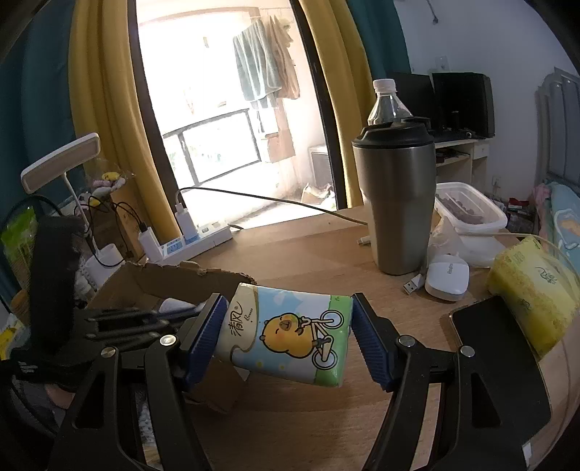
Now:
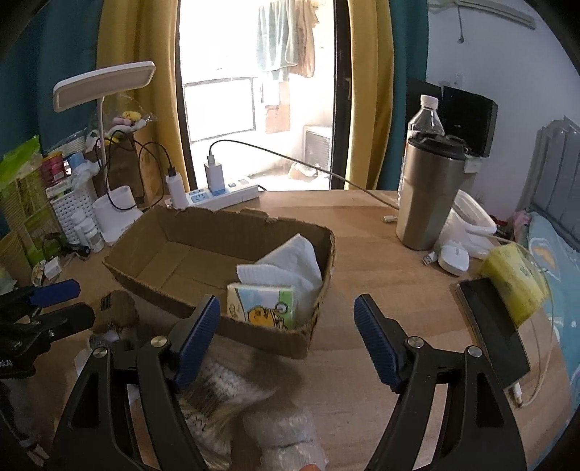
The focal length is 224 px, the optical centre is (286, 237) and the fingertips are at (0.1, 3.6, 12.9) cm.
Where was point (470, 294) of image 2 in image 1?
[468, 324]
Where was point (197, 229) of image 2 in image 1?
[157, 282]
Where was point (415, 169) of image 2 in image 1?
[368, 175]
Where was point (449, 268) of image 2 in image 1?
[439, 294]
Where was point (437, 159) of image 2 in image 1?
[394, 153]
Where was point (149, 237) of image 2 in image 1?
[124, 292]
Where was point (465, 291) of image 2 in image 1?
[460, 323]
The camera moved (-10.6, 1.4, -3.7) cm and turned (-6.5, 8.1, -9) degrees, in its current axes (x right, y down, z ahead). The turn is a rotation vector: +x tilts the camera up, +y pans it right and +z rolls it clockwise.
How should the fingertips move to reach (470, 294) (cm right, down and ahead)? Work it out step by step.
In image 1: (468, 324)
Lens distortion: too large to triangulate
Depth by eye ≈ 20.8 cm
Right of the camera ≈ 23.7 cm
Down from the camera ≈ 7.3 cm
From the fingertips = (right, down, depth) − fingertips = (23.7, 7.3, 20.8) − (0.1, 3.6, 12.9) = (23.6, 3.7, 7.9) cm
Between the fingers? no
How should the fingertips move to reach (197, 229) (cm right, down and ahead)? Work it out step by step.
In image 1: (157, 282)
Lens distortion: too large to triangulate
Depth by eye ≈ 29.2 cm
Right of the camera ≈ -12.4 cm
Down from the camera ≈ -1.1 cm
From the fingertips = (right, down, depth) − fingertips = (-12.4, -1.1, 29.2) − (0.1, 3.6, 12.9) = (-12.5, -4.7, 16.3) cm
Between the fingers? no
